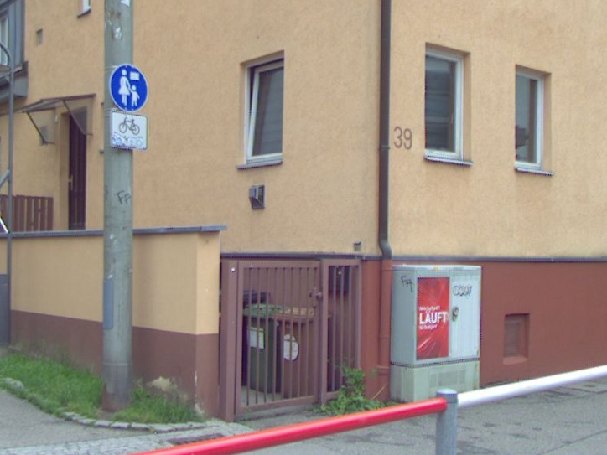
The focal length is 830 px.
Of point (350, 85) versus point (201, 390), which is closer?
point (201, 390)

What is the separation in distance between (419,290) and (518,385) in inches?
79.5

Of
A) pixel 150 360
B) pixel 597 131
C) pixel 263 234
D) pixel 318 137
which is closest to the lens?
pixel 150 360

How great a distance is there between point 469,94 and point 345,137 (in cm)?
183

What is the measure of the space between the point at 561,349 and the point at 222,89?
5429mm

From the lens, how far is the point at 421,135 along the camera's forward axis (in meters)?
9.35

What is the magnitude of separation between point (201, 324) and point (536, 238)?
5.19 metres

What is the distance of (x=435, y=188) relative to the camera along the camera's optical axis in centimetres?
948

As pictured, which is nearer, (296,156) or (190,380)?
(190,380)

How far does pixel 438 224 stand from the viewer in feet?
31.2

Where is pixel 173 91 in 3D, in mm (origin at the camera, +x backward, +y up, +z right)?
(-11411, 1800, -1806)

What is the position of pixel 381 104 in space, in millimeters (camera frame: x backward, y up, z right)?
(-8891, 1227, 784)

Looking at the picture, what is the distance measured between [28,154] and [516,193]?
28.5 ft

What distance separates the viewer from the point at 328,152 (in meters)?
9.27

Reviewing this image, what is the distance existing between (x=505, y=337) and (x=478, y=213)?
4.98 feet

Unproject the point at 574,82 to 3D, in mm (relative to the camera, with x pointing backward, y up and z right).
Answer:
(-11486, 1808, 3496)

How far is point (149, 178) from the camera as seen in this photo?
1181 cm

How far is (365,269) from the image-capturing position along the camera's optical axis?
28.4 feet

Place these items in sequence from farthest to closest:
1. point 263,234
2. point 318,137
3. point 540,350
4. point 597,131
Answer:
1. point 597,131
2. point 540,350
3. point 263,234
4. point 318,137

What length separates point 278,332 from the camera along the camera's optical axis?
29.8 ft

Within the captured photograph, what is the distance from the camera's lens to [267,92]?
1056 cm

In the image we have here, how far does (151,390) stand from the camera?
304 inches

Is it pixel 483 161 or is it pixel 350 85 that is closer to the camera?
pixel 350 85
